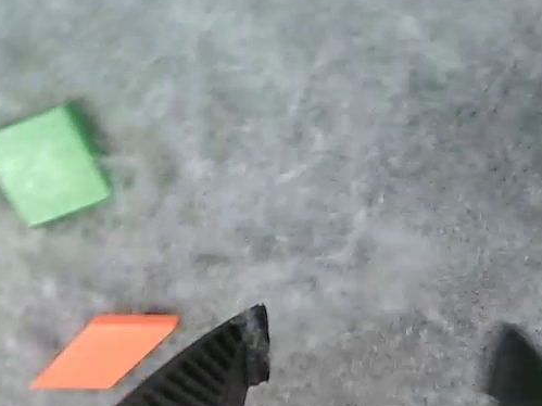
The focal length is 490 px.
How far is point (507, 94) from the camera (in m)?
0.174
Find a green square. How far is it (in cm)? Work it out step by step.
Location: (40, 159)
Endpoints: (25, 120), (63, 215)
Size in pixels = √((63 - 25)² + (215 - 120)²) = 102 px
Physical size ≈ 3.6 cm
Distance = focal length × physical size / size in pixels = 490 × 3.6 / 102 = 17.3 cm
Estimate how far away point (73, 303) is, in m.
0.204
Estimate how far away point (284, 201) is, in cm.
18.7
